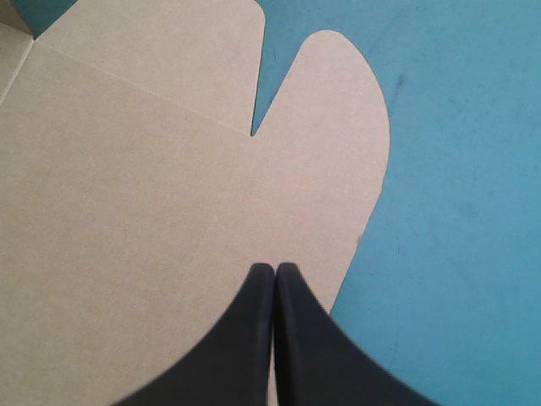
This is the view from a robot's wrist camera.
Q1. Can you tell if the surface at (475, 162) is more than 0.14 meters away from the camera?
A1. Yes.

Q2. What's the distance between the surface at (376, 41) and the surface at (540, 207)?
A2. I get 0.165 meters.

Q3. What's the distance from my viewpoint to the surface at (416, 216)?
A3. 0.293 meters.

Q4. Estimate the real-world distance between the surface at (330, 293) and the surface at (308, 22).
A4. Best guess: 0.200 meters.

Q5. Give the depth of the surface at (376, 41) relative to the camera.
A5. About 0.314 meters.

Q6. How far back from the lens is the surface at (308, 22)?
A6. 0.317 meters from the camera.

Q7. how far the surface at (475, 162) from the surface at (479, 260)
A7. Somewhere around 0.068 meters.

